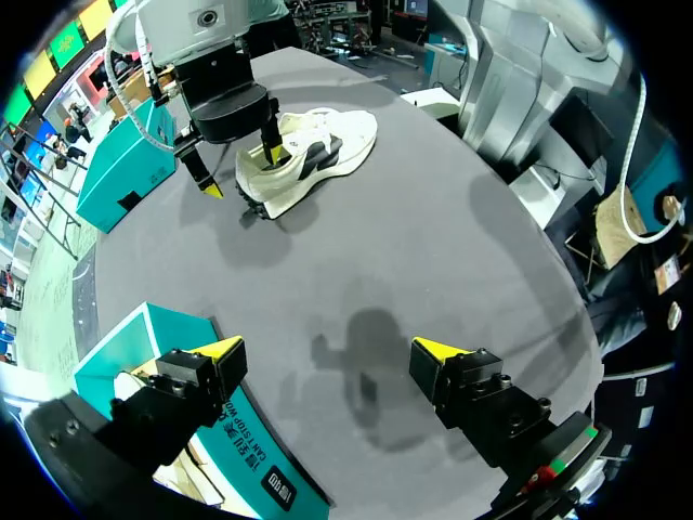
How far away does the surface at (410,128) sit from the point where this was shot? I need it in centimetres. Digits only. 43.5
What is the depth value of the surface at (157,333)? I need it in centimetres. Digits only. 17.6
What's farther from the viewpoint: the surface at (517,296) or the surface at (336,82)? surface at (336,82)
Depth to the surface at (447,342), please. I need it in centimetres. Digits only. 28.5
Please report the distance between the lens and the surface at (208,113). I need it in centimetres. Digits only. 14.0
